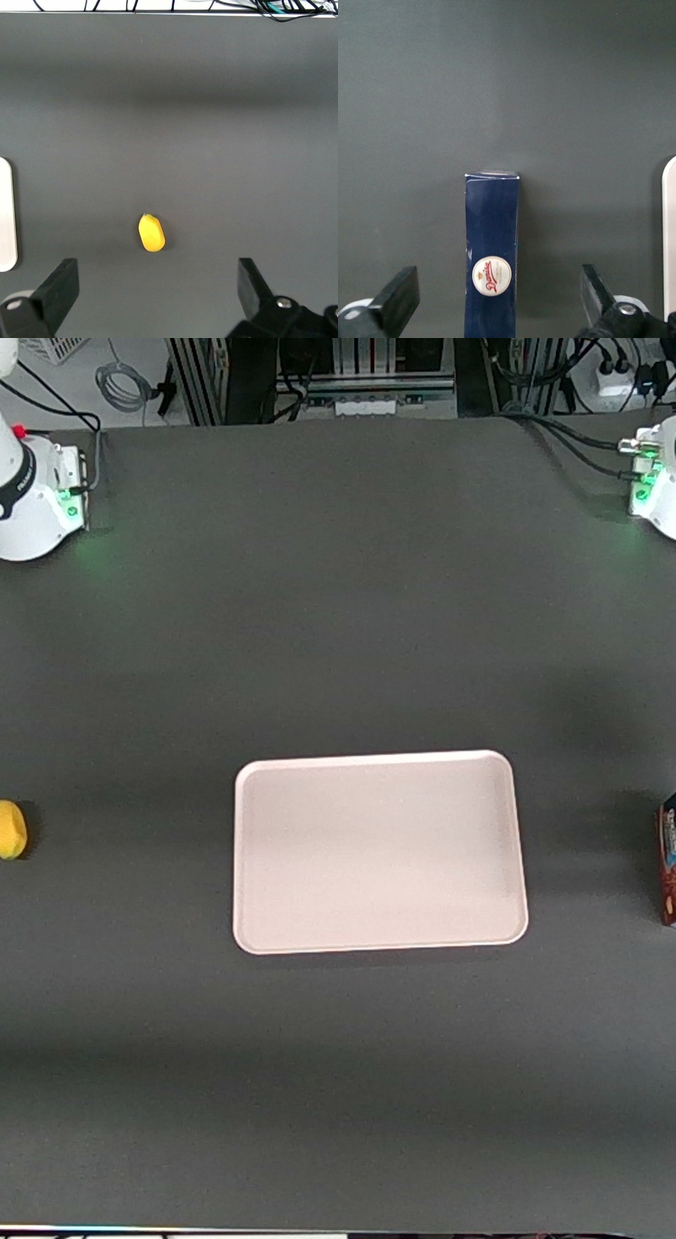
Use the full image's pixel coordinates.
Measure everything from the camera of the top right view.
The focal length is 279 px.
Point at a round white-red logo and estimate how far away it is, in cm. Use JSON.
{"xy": [492, 275], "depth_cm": 21.3}
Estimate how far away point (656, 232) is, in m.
0.34
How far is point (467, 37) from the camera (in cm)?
32.0
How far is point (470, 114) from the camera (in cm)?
32.5
